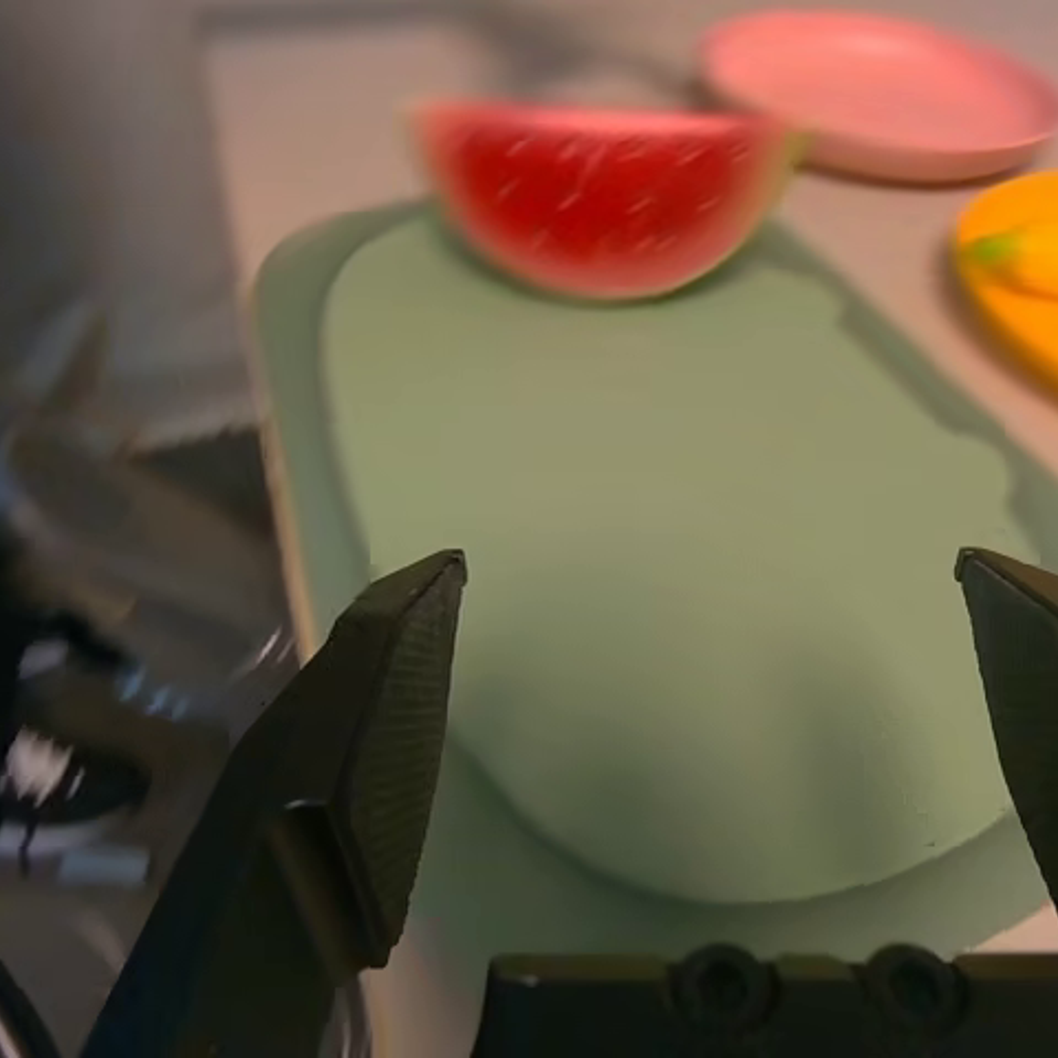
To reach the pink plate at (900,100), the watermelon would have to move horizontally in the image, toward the right.
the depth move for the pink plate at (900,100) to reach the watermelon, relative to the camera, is closer
